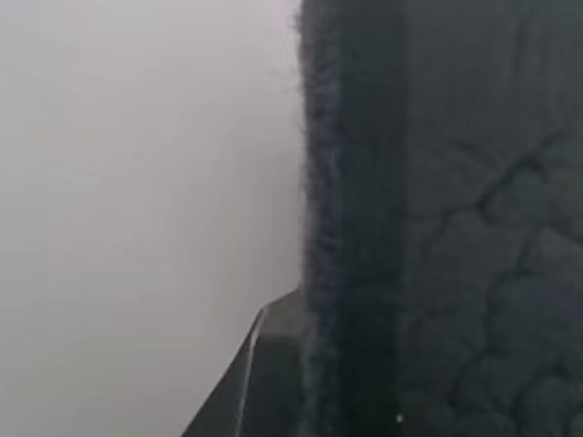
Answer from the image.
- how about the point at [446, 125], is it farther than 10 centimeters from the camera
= No.
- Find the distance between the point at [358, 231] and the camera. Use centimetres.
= 5.9
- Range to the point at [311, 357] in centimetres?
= 6.0
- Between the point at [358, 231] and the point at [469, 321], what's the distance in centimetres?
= 1.0
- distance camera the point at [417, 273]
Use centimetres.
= 5.8
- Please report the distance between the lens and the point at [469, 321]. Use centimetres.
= 5.8
